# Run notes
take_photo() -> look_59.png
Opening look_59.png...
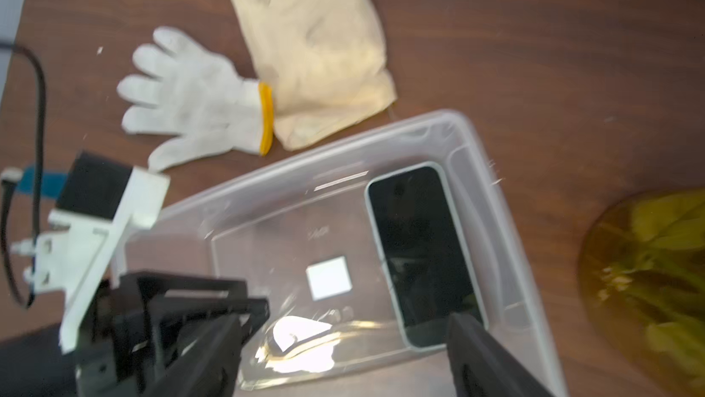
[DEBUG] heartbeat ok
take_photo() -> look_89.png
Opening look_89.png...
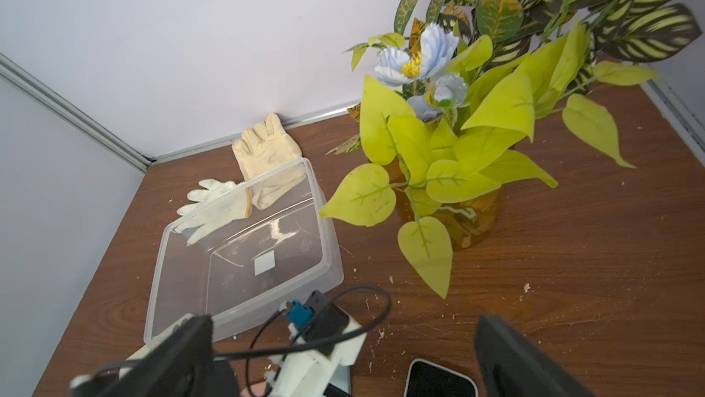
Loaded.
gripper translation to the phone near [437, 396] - 126 millimeters right / 263 millimeters down / 117 millimeters forward
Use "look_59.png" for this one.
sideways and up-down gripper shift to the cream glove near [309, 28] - 17 millimeters left / 77 millimeters up
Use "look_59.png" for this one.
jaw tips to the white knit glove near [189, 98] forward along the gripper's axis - 271 millimeters
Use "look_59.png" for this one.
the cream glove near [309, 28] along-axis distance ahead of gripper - 263 millimeters
